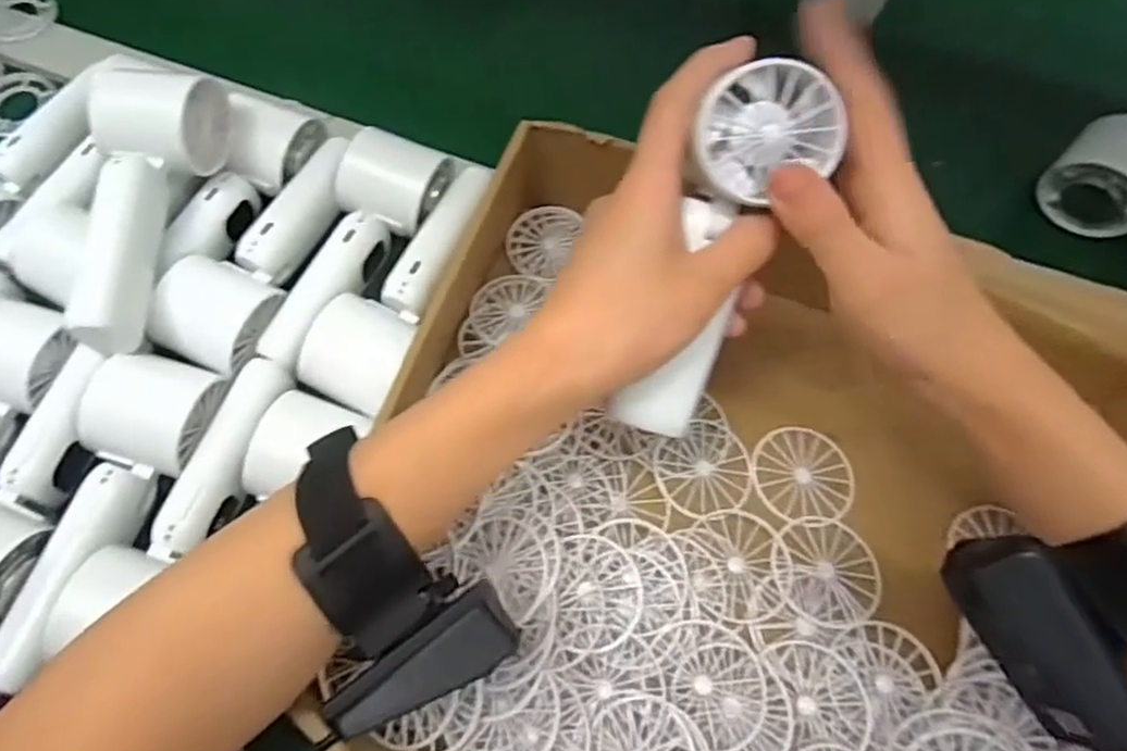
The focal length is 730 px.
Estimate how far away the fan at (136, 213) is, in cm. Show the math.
Edge pixels: (163, 70), (130, 353)
Physical size ≈ 15.1 cm
Size in the image = sqrt((163 - 130)^2 + (353 - 70)^2) = 285 px
Depth = focal length * physical size / size in the image = 730 * 15.1 / 285 = 38.7 cm
